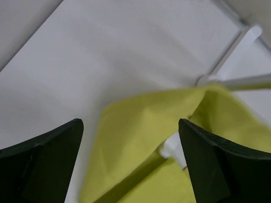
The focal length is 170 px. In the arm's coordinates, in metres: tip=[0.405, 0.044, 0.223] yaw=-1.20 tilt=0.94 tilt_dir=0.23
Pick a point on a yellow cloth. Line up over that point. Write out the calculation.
Yellow cloth: pixel (140, 139)
Going straight down, the gripper lands at: (119, 117)
Gap right in the image ≈ 0.027 m
Gap up in the image ≈ -0.032 m
Image right, in the arm's axes = (cos(yaw), sin(yaw)) = (cos(-1.20), sin(-1.20)) = (0.362, -0.932)
Image up, in the arm's axes = (-sin(yaw), cos(yaw)) = (0.932, 0.362)
Move = gap right * image right + gap up * image up = 0.027 * (0.362, -0.932) + (-0.032) * (0.932, 0.362) = (-0.020, -0.037) m
Target = tip + move = (0.405, 0.044) + (-0.020, -0.037) = (0.385, 0.007) m
Distance to move = sqrt((-0.020)^2 + (-0.037)^2) = 0.042 m
Already lined up (within 0.02 m)? 0.042 >= 0.02, so no
